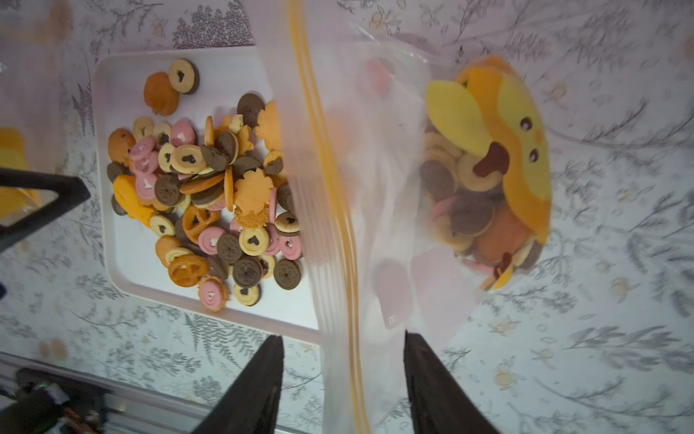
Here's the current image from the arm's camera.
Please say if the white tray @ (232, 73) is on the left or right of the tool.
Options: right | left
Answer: left
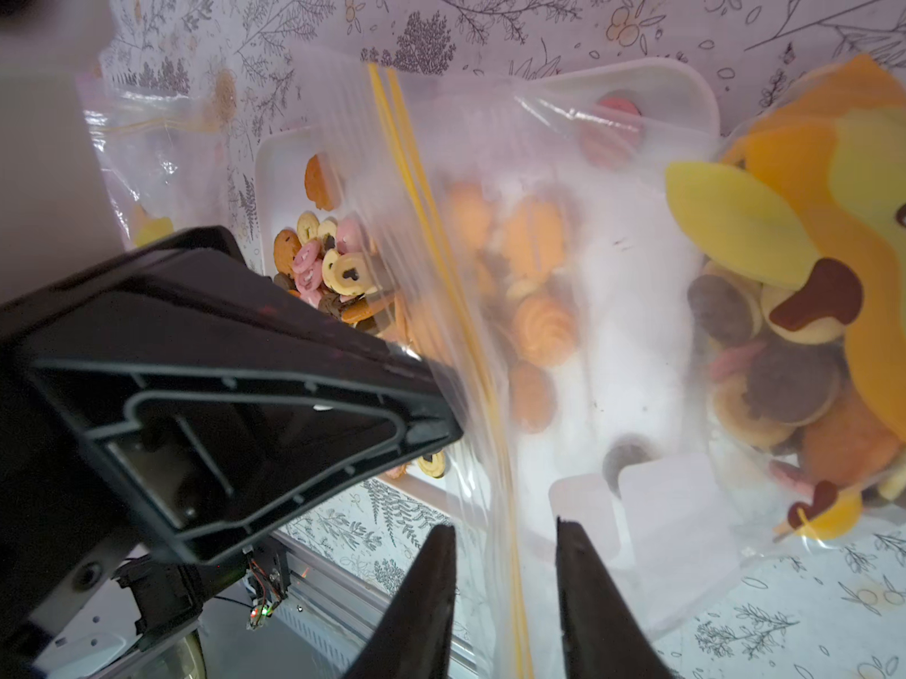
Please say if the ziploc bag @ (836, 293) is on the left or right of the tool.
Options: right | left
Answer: right
